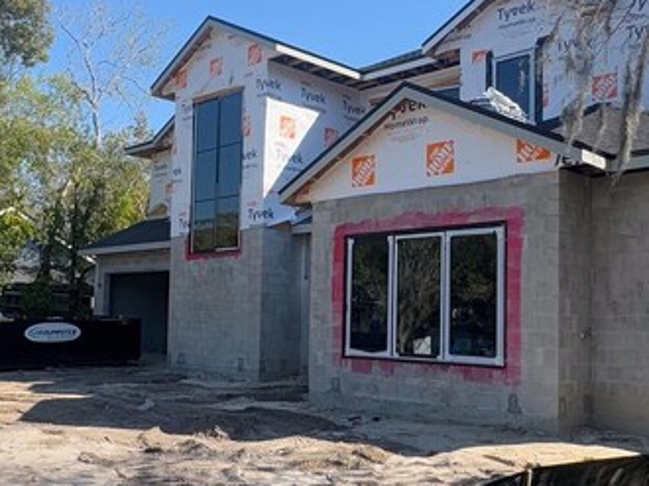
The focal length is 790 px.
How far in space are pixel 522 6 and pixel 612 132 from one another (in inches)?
185

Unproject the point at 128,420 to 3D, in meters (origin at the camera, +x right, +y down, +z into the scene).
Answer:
(-2.86, 2.59, 11.62)

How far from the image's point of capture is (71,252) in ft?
89.8

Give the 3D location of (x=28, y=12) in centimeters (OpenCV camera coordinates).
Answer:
(-1131, -880, 3048)

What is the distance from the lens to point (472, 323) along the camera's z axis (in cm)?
1093

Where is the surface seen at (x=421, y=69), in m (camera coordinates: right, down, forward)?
(2.16, -3.82, 17.45)

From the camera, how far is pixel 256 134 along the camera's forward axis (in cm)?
1767

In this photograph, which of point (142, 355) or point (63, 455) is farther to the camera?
point (142, 355)

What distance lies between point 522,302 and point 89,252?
16.2 metres

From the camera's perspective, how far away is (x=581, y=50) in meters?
7.64

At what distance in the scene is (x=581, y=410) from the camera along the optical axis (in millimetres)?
10433

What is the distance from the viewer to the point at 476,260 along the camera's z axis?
1096cm

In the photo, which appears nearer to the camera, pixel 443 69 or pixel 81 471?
pixel 81 471

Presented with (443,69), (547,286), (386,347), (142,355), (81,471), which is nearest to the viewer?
(81,471)

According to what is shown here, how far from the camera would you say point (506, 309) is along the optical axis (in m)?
10.6

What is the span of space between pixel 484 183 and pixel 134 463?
5849 mm

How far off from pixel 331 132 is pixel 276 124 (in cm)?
161

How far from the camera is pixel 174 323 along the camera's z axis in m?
19.3

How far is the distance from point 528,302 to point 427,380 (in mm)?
2009

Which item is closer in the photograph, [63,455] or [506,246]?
[63,455]

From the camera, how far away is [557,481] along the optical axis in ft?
18.2

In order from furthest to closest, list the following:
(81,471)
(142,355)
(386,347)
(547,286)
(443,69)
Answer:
(142,355) > (443,69) > (386,347) > (547,286) > (81,471)

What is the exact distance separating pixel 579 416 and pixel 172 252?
39.4 feet
